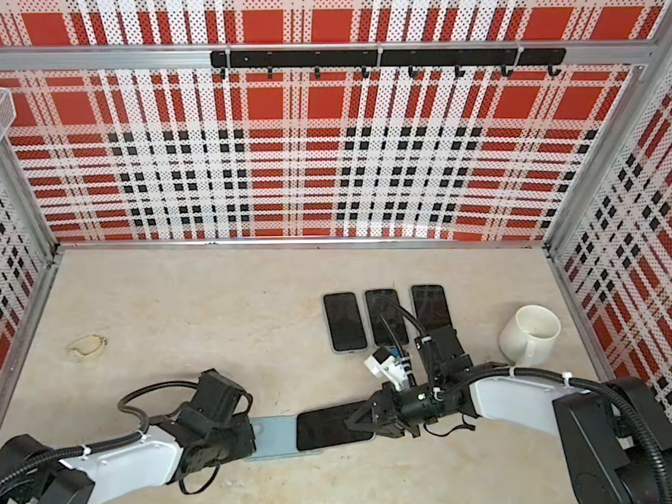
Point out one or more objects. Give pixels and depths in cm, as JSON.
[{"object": "blue case", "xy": [345, 322], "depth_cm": 108.1}]
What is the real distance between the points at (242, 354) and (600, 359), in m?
0.732
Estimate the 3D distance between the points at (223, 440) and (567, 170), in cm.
90.2
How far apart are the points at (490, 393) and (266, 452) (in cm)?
41.0
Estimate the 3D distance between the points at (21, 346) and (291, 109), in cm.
73.1
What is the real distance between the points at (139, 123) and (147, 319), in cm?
39.1
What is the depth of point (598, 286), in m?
1.119
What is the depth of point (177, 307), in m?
1.130
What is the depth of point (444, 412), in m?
0.802
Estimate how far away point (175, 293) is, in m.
1.159
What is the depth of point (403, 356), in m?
0.888
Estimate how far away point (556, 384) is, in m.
0.584
